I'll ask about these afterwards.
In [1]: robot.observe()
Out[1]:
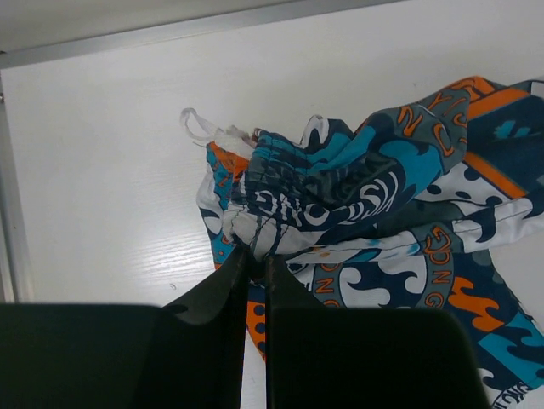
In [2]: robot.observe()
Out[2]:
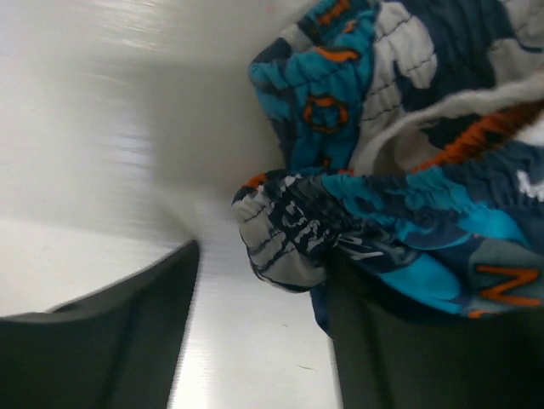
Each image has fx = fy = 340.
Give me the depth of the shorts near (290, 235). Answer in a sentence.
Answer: Looking through the camera, the shorts near (290, 235) is about 11.1cm away.
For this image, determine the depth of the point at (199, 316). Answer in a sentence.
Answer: From the viewpoint of this photo, the point at (199, 316) is 18.5cm away.
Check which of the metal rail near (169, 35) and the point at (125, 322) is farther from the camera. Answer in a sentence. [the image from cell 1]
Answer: Comparing how far the metal rail near (169, 35) and the point at (125, 322) are from the camera, the farther is the metal rail near (169, 35).
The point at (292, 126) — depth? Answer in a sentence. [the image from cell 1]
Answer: Measured from the camera, the point at (292, 126) is 39.2cm away.
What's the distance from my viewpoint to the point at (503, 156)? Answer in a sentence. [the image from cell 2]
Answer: Seen from the camera, the point at (503, 156) lies at a depth of 7.5cm.
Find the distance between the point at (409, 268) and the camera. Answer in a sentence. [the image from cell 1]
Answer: The point at (409, 268) sits 36.6cm from the camera.
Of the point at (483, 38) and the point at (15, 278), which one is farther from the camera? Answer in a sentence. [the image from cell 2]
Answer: Comparing the point at (15, 278) with the point at (483, 38), the object at greater depth is the point at (15, 278).
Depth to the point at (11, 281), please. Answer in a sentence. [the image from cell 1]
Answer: The point at (11, 281) is at a depth of 39.7cm.
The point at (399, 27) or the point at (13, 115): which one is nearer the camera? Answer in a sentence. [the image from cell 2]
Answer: Between the point at (399, 27) and the point at (13, 115), the lens is nearest to the point at (399, 27).
